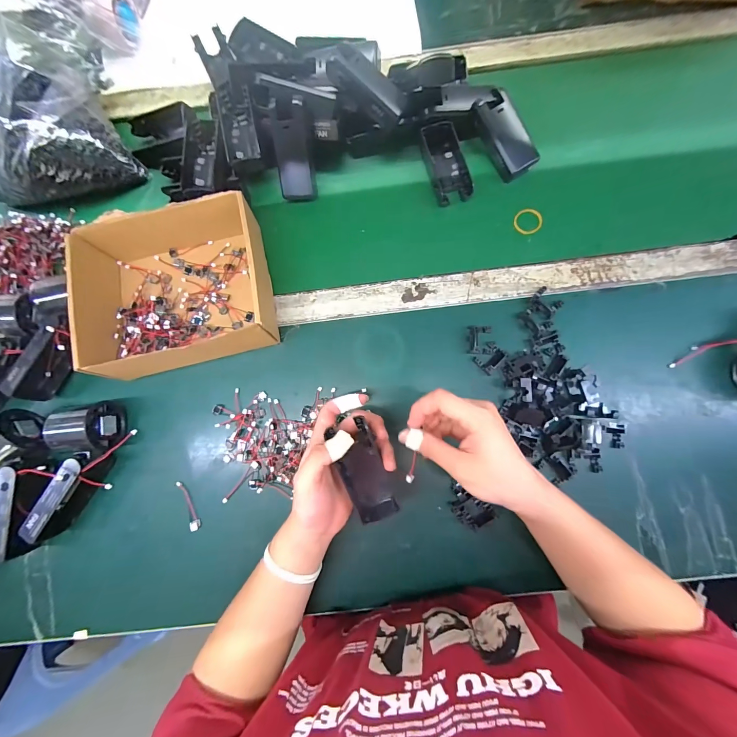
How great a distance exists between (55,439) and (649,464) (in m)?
0.695

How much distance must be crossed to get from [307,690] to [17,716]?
0.858m

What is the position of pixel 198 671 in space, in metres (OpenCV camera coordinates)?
(-0.168, 0.299, 0.320)

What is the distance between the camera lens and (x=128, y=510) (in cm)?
41.7

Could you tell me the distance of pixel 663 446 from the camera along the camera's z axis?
386mm

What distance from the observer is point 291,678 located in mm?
282

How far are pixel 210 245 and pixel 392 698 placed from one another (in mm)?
516

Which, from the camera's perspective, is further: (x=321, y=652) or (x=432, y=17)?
(x=432, y=17)

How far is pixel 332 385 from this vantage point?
41.2 cm

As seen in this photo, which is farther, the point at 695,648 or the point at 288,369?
the point at 288,369

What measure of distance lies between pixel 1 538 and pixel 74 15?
623 mm

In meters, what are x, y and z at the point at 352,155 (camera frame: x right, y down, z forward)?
(-0.022, -0.301, 0.459)

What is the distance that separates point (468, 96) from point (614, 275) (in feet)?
0.967

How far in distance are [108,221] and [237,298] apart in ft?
0.523

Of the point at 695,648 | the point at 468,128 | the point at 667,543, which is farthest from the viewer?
the point at 468,128

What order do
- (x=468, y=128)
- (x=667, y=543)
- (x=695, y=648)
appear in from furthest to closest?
(x=468, y=128), (x=667, y=543), (x=695, y=648)

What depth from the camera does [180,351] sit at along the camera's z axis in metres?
0.349

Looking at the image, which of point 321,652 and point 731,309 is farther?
point 731,309

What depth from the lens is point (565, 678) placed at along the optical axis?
0.229m

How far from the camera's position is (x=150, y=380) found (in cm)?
41.9

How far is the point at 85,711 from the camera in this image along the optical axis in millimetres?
973

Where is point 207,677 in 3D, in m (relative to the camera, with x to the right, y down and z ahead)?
(-0.156, 0.299, 0.314)

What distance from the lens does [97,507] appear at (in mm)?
406
